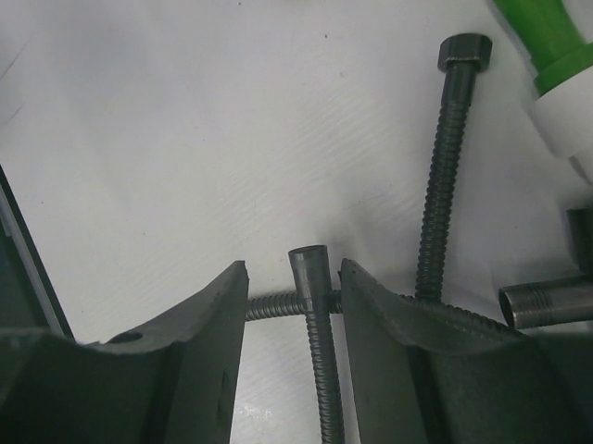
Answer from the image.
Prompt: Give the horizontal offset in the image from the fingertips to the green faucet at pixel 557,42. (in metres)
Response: right by 0.111 m

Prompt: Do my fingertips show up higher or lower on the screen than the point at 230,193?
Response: lower

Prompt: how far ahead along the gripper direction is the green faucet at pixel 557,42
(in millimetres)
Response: around 75 mm

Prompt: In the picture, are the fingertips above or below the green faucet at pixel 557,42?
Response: below

